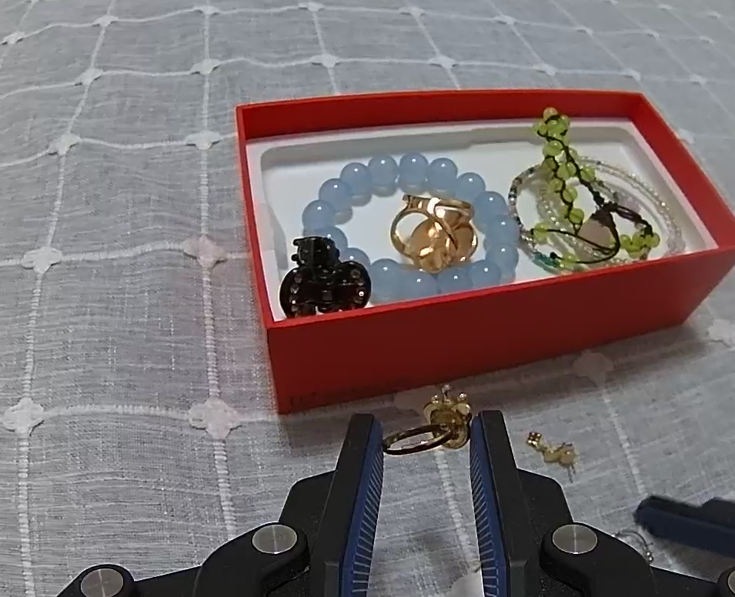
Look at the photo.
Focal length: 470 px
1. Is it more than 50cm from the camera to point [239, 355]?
no
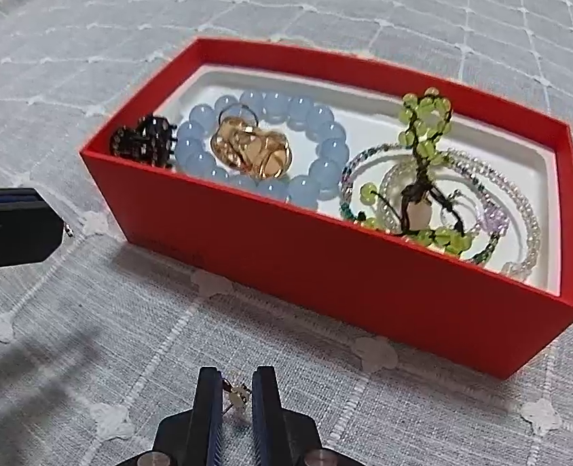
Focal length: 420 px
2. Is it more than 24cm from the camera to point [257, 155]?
no
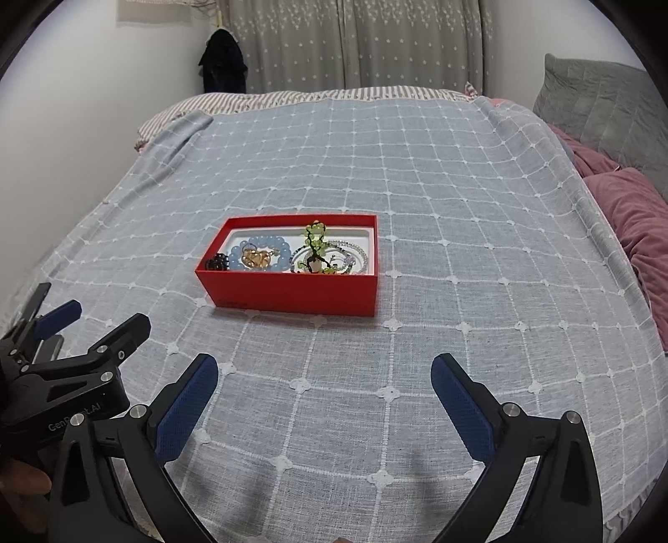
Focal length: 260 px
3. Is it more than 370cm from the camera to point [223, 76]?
no
